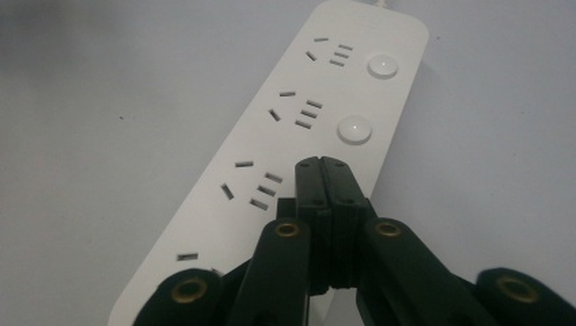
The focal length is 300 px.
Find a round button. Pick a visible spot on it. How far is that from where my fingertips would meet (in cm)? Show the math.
Where the fingertips would meet: at (310, 180), depth ≈ 11.2 cm
Round button: at (355, 128), depth ≈ 13.2 cm
Ahead = object depth − fingertip depth = 13.2 − 11.2 = 2.0 cm
Right of the fingertips ≈ 2.1 cm
Down from the fingertips ≈ -2.2 cm
Distance = √(ahead² + right² + down²) = √(2.0² + 2.1² + (-2.2)²) = 3.6 cm
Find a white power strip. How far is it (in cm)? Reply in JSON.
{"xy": [322, 112], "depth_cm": 13.9}
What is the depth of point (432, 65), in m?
0.193
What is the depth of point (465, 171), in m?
0.156
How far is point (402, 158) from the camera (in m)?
0.161
